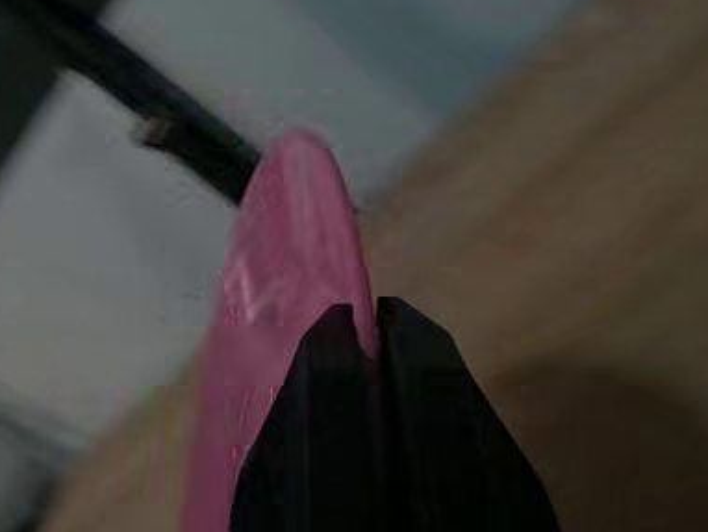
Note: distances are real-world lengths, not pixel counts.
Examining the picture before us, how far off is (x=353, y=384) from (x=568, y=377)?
0.186m

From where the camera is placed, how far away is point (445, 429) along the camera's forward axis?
0.248 ft

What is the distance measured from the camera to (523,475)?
7.5 centimetres

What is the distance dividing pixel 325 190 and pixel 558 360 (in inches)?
5.80

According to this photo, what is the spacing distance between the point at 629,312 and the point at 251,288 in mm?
121

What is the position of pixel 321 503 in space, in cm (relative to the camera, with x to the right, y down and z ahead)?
(-0.3, 2.1, 6.8)

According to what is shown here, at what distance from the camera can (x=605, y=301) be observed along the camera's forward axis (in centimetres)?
25.5

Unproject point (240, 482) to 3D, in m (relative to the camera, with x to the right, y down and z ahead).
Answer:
(-0.011, 0.021, 0.075)

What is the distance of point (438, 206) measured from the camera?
382mm

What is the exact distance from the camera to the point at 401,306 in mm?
97

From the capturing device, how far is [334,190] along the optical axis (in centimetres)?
12.9

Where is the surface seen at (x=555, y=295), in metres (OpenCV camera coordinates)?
(0.069, 0.010, 0.269)

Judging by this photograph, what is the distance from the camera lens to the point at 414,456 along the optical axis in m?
0.072

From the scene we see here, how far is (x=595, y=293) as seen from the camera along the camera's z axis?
0.259m

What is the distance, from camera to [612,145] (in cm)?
29.0
